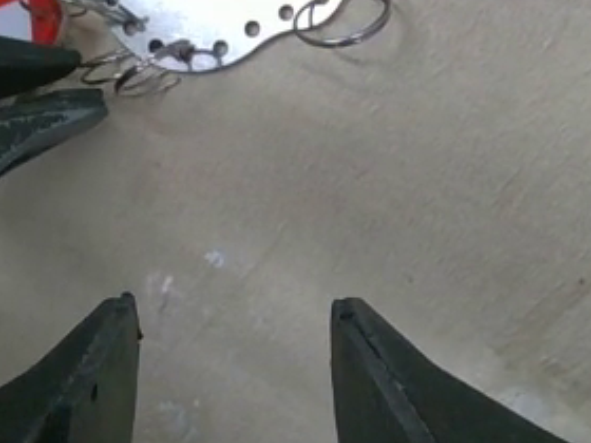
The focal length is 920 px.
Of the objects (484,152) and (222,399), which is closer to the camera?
(484,152)

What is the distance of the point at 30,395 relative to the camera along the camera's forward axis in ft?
0.34

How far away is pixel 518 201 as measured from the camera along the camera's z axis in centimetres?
21.2

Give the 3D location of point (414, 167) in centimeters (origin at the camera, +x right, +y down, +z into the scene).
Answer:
(2.8, -1.3, 21.8)

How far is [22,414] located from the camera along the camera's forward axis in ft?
0.32

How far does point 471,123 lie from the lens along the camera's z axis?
0.699 feet

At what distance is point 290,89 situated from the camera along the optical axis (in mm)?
226

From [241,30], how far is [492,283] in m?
0.09

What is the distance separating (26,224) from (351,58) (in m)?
0.10

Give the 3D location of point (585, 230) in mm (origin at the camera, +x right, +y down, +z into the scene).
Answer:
(64, 2, 208)

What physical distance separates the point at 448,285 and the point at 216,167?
6.5cm

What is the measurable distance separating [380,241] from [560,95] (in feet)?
0.17

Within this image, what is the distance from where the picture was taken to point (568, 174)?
0.21 metres

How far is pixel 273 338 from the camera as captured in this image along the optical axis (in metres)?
0.23

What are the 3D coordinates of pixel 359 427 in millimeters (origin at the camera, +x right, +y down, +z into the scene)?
(8, 27, 123)

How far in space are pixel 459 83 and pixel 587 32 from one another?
0.03 m

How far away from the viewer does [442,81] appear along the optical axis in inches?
8.44

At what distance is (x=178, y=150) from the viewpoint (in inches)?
9.30

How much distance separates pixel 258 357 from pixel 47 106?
0.267ft
